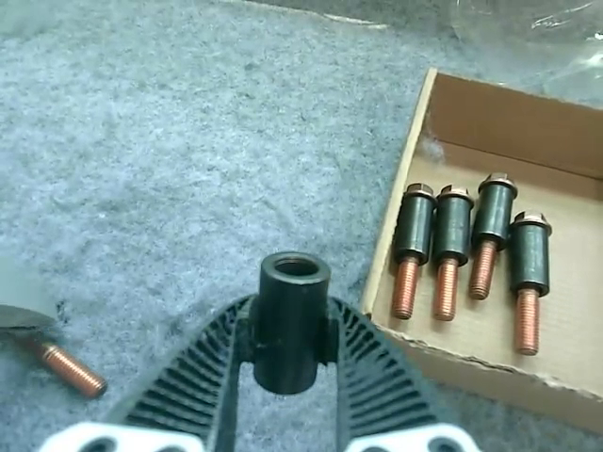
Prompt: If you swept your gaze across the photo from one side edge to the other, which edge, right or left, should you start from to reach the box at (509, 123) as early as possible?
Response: Right.

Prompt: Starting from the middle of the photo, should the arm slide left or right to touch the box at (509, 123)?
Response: Right.

